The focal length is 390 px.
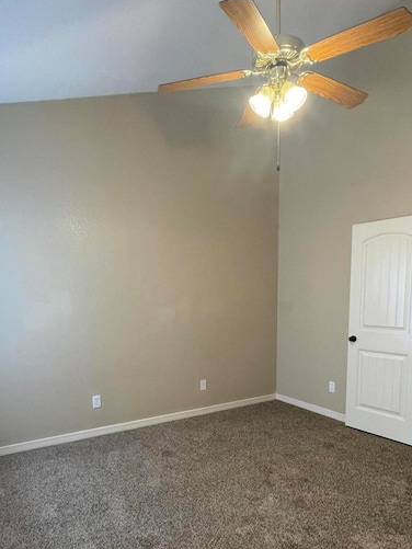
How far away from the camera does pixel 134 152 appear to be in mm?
4036

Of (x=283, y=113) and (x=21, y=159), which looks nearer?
(x=283, y=113)

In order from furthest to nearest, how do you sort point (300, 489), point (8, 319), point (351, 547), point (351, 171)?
point (351, 171), point (8, 319), point (300, 489), point (351, 547)

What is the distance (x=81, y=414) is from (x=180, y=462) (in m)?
1.17

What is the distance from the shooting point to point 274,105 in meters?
2.37

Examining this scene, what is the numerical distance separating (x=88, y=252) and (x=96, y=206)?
44 cm

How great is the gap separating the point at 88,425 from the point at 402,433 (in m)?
2.98

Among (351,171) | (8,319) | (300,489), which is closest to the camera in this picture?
(300,489)

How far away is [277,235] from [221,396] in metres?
2.06

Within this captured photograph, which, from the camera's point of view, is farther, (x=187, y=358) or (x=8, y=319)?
(x=187, y=358)

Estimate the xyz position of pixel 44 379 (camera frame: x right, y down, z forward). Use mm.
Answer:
(-1490, 991, 3491)

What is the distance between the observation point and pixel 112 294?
385 cm

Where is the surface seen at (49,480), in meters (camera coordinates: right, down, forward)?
(-1.21, 1.61, 2.81)

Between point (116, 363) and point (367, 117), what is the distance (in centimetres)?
336

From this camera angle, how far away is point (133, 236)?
3.98 m

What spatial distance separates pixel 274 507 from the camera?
2.35 meters

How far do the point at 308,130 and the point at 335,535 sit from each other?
3.94m

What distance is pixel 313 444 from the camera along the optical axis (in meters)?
3.37

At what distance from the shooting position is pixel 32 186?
11.7 ft

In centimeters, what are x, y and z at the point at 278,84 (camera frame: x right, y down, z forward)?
(40, -100, 231)

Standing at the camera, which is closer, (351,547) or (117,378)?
(351,547)

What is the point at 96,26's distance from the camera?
2.81 metres

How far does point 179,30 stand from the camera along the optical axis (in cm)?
310
